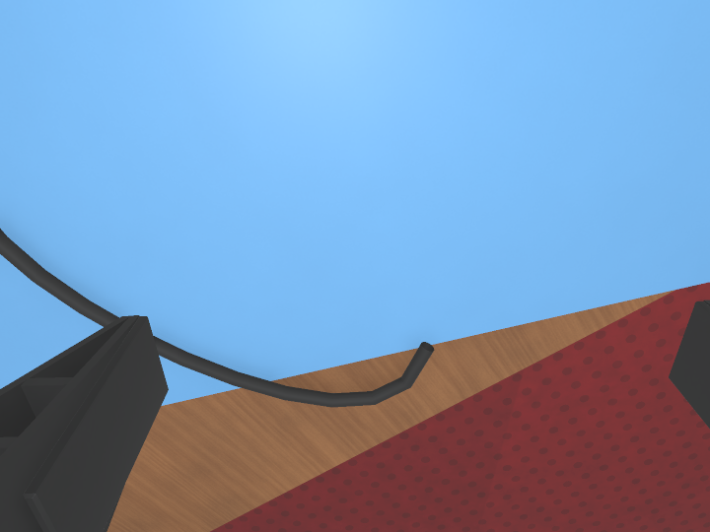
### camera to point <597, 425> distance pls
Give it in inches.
55.6 inches

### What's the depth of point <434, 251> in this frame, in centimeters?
19.3 centimeters

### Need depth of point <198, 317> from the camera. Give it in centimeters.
20.3 centimeters

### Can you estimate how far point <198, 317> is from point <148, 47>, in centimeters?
10.2 centimeters

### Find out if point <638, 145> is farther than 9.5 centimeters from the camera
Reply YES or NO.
YES

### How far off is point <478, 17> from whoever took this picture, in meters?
0.156 meters

